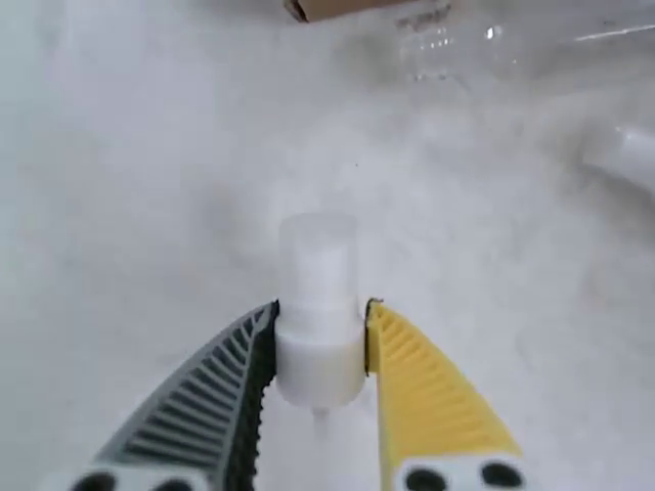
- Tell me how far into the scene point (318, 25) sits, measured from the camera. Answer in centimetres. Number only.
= 19.5
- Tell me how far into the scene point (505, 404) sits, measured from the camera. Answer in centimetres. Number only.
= 17.2
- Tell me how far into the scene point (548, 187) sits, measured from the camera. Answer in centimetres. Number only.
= 17.3
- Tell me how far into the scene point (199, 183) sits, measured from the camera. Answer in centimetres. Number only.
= 20.8
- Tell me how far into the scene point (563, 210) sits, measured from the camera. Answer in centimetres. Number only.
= 17.2
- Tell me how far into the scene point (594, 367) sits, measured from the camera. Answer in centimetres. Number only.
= 16.5
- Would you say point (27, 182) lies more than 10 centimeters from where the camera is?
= Yep.
